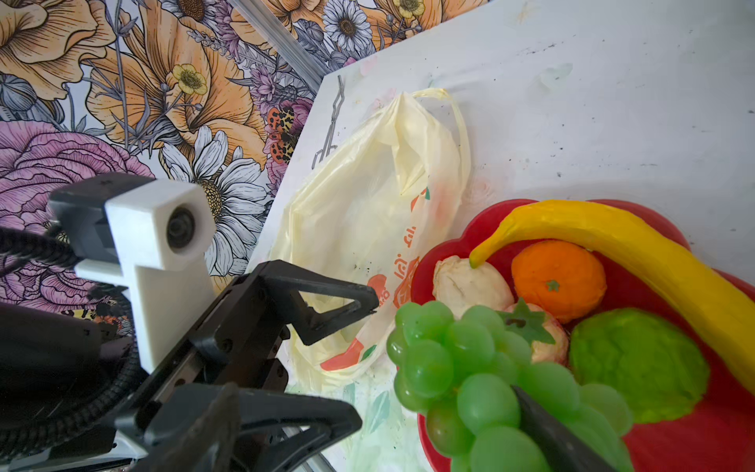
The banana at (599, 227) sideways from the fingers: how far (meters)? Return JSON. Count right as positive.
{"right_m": 0.17}
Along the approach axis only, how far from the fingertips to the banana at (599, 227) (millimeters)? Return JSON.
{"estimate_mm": 116}
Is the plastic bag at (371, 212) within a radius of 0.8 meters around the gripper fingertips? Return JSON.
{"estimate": true}
